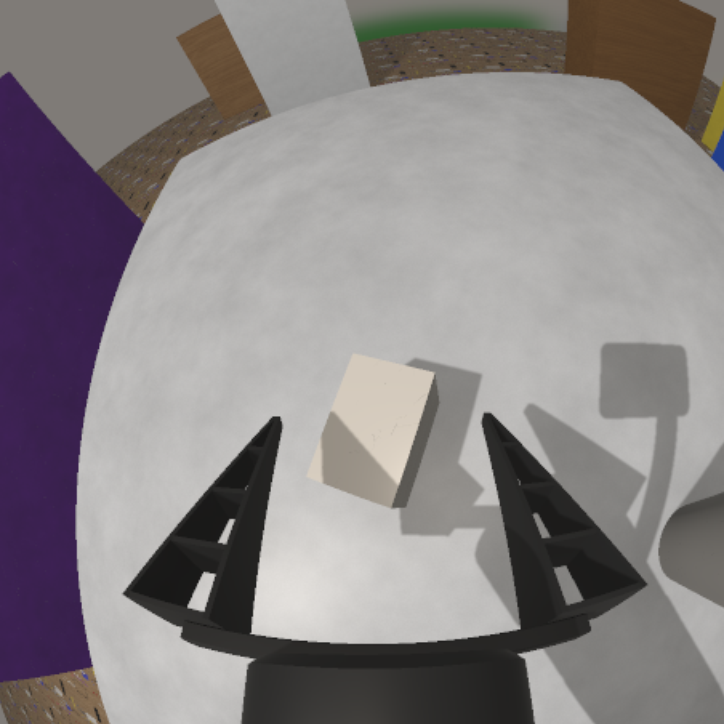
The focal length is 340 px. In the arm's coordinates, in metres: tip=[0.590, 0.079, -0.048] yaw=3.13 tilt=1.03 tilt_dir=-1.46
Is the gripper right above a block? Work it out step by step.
Block: pixel (377, 431)
Where the gripper would land if lowered vertically: (388, 428)
Offset right in the picture ~ -0.006 m
Offset up in the picture ~ -0.001 m
Picture right, in the arm's axes = (cos(yaw), sin(yaw)) = (cos(3.13), sin(3.13)) = (-1.000, 0.012)
Picture up, in the arm's axes = (-sin(yaw), cos(yaw)) = (-0.012, -1.000)
Move = offset right * picture right + offset up * picture up = -0.006 * (-1.000, 0.012) + (-0.001) * (-0.012, -1.000) = (0.006, 0.001) m
Goal = tip + move = (0.590, 0.079) + (0.006, 0.001) = (0.596, 0.080) m
Distance to move = sqrt(0.006**2 + 0.001**2) = 0.006 m
Lined up (within 0.02 m)? 0.006 < 0.02, so yes
